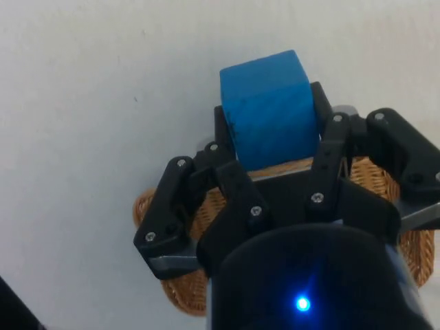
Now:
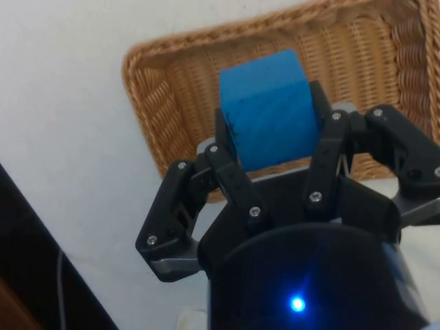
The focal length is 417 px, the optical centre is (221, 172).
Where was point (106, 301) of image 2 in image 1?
out of view
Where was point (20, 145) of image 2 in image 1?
[16, 254]
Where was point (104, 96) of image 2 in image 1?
[106, 214]
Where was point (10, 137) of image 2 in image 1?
[5, 248]
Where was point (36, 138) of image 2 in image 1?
[32, 249]
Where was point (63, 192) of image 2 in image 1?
[59, 293]
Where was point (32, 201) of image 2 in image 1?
[25, 301]
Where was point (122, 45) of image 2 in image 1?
[126, 172]
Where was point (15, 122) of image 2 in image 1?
[11, 235]
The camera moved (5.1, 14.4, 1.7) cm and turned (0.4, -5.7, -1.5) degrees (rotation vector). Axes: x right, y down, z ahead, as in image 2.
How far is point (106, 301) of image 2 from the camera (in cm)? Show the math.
Same point in image 1: out of view, so can't triangulate
Depth ≈ 72.2 cm
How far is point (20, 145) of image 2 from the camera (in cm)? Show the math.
Same point in image 1: (16, 254)
Lens distortion: small
Corrected for the turn = (16, 254) rotated by (-0.4, 5.7, 1.5) degrees = (63, 249)
Parallax in y = 249 − 145 = 104 px
Pixels from centre = 249 − 172 = 77 px
Depth = (focal length × move down − pixels from centre × move ahead) ÷ parallax = (417 × 14.4 − 77 × 1.7) ÷ 104 = (6004.8 − 130.9) ÷ 104 = 5873.9 ÷ 104 = 56.5 cm
